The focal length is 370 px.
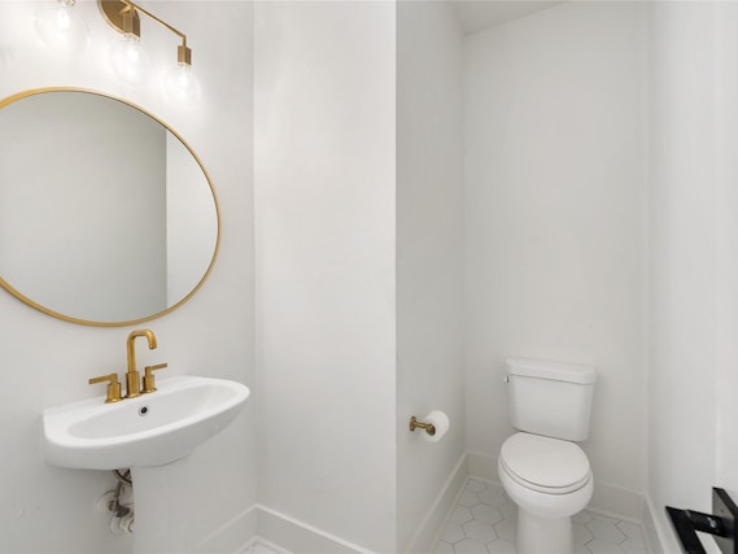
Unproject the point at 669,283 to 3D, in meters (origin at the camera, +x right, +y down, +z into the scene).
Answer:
(1.03, 0.02, 1.26)

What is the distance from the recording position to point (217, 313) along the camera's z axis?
4.85 ft

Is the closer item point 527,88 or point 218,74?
point 218,74

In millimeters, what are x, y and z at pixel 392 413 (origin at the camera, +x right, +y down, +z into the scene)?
(82, 481, 1290)

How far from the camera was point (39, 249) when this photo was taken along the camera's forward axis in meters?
1.03

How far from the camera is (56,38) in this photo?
3.41 ft

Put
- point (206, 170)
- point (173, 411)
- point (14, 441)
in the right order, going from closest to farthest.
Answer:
point (14, 441)
point (173, 411)
point (206, 170)

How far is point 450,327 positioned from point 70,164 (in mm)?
1632

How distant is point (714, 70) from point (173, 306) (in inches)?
64.9

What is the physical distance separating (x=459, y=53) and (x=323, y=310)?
1.63 metres

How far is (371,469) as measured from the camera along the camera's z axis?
52.4 inches

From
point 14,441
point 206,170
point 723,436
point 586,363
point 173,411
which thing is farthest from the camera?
point 586,363

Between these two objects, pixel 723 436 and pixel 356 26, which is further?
pixel 356 26

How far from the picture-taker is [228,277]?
153 cm

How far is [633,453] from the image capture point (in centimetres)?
176

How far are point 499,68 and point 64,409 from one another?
2414 millimetres

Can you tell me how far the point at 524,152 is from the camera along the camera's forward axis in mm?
1958

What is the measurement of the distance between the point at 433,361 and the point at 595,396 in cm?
88

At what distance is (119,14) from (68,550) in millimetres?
1661

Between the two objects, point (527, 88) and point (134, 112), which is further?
point (527, 88)

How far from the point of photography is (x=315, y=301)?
1.47 metres

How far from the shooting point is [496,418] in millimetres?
2031

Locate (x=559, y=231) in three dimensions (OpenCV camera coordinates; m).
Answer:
(0.98, -0.23, 1.88)
